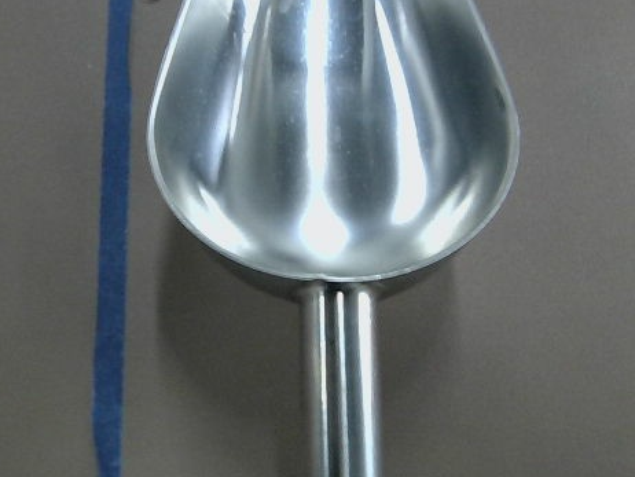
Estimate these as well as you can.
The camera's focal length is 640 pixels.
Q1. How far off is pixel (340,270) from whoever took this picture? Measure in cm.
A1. About 18.4 centimetres

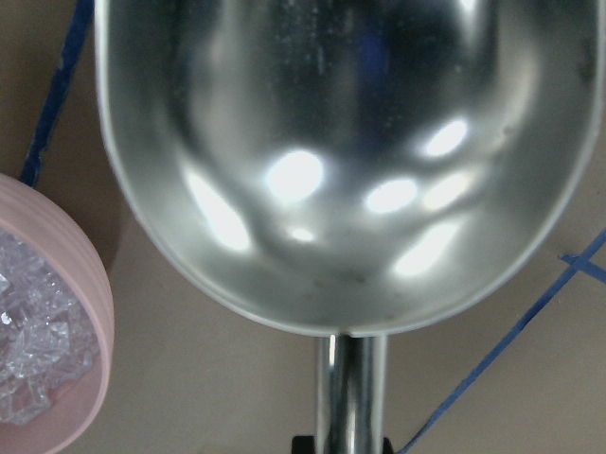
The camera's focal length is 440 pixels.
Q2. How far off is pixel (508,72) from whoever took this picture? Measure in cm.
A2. About 10.9 centimetres

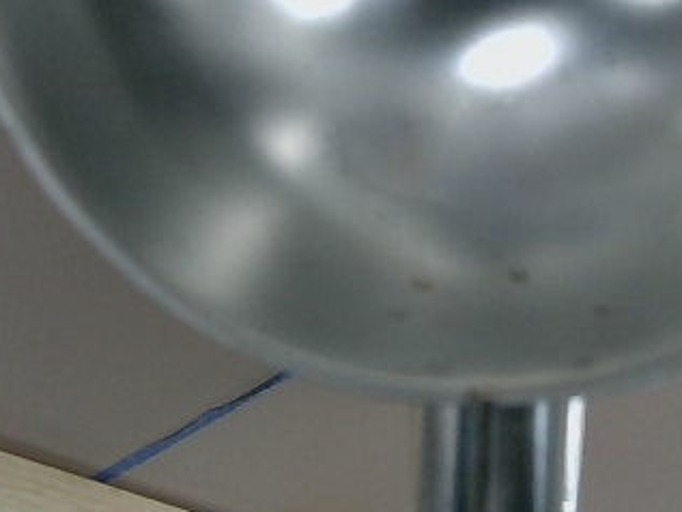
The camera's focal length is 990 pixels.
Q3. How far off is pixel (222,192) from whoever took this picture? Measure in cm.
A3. About 10.8 centimetres

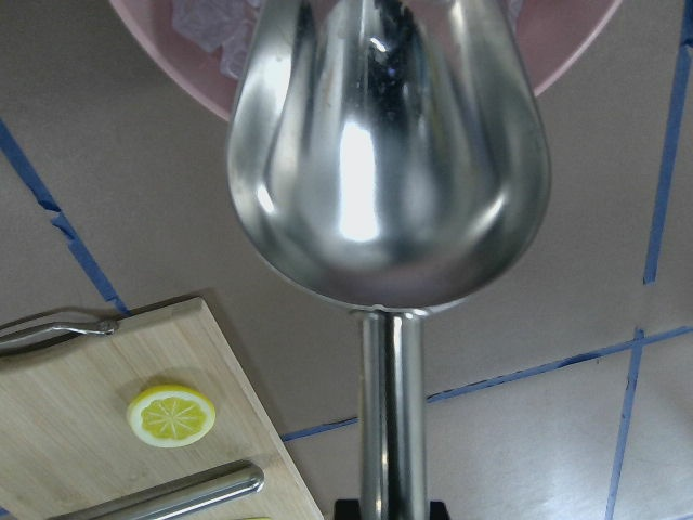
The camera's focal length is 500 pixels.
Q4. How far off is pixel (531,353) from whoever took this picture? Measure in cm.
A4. About 44.5 centimetres

